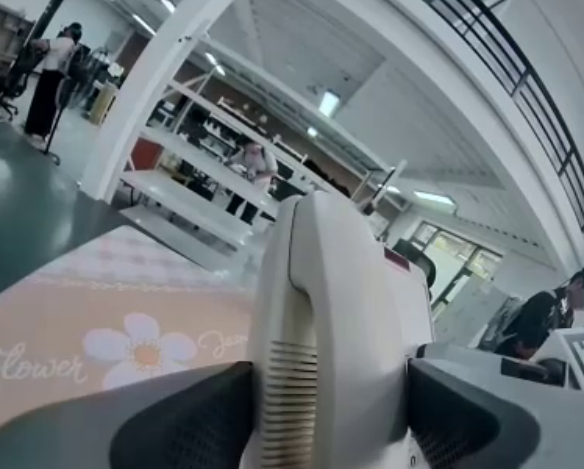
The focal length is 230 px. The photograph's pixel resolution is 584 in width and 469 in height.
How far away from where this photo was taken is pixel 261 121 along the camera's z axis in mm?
5720

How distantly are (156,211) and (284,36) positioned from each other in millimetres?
2818

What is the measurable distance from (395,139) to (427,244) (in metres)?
2.592

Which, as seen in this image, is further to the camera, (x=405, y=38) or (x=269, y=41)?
(x=269, y=41)

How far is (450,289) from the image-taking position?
3.811 m

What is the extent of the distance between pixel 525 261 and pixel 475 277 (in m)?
0.873

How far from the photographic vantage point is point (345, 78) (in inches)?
111.26

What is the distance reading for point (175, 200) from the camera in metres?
1.927

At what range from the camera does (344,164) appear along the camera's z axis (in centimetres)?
581.3

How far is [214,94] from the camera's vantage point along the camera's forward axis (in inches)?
219.16

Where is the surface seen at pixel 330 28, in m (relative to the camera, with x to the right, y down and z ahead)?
(0.325, -2.217, 2.059)

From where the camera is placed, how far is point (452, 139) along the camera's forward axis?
2337 millimetres

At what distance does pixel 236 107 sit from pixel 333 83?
3.333 m

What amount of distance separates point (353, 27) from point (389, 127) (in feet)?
6.651

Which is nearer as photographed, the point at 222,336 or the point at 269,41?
the point at 222,336

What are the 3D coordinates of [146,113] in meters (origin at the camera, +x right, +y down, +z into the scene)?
(-1.176, -0.945, 1.659)

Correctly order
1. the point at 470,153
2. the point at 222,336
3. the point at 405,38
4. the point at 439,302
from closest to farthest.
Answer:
the point at 222,336 → the point at 405,38 → the point at 470,153 → the point at 439,302

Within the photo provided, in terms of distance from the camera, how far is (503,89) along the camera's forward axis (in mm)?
1342

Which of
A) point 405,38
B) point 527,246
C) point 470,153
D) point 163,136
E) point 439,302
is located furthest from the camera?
point 439,302

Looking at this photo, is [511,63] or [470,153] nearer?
[511,63]

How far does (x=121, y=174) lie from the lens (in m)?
1.817

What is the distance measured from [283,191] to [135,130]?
143.2cm

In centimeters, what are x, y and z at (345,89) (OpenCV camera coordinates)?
(72.4, -212.4, 307.6)
